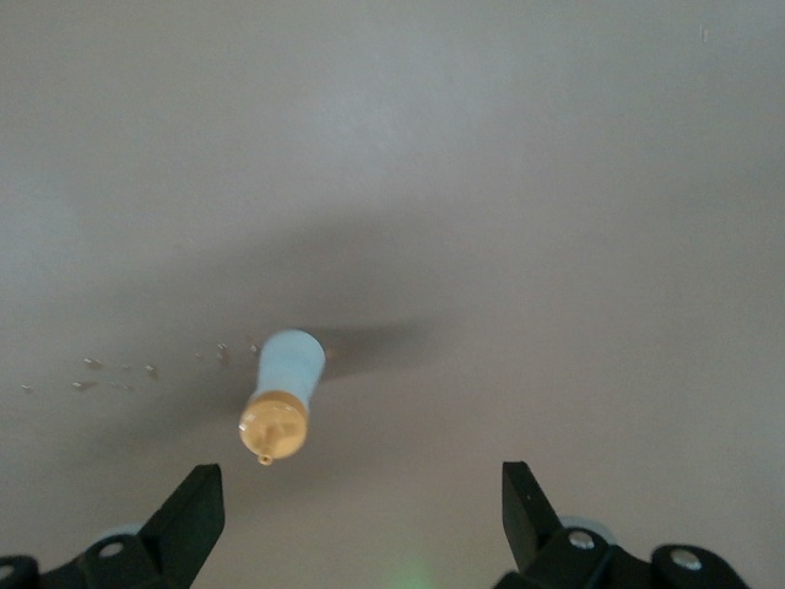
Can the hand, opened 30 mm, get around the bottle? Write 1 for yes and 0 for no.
0
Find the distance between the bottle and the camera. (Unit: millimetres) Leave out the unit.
385
